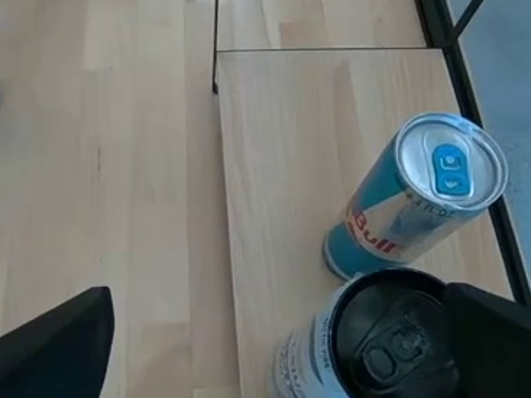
Question: Is the gripper's horizontal pixel coordinate smaller or larger than the lid at [449, 155]'s, when x is measured from the right edge of the camera image? Return JSON.
Answer: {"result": "larger"}

Question: Suppose two copies of the lid at [449, 155] slid sideways at the same speed in opposite directions. Which way, right or left, is the one that exits the photo last going? Return JSON.
Answer: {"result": "left"}

